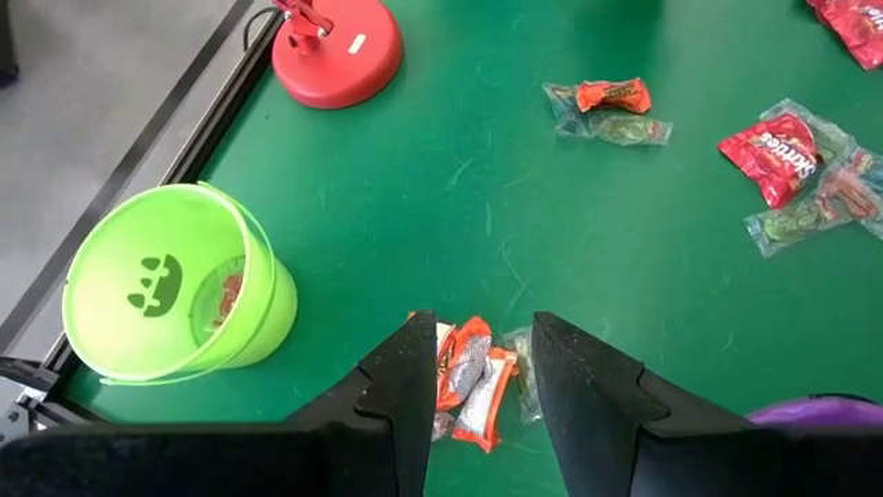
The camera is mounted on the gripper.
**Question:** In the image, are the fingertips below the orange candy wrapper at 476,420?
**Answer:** No.

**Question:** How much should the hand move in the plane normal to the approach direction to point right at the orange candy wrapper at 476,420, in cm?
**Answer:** 1.4 centimeters right and 19.2 centimeters down.

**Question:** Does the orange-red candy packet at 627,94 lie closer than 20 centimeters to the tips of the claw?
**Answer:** No.

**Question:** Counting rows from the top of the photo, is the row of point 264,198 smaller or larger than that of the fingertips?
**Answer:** Smaller.

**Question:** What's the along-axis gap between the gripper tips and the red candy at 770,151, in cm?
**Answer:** Around 31.3 centimeters.

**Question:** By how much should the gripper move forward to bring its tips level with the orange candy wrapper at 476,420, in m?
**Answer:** Around 0.193 meters.

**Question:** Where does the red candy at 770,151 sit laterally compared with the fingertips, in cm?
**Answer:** 28.4 centimeters right.

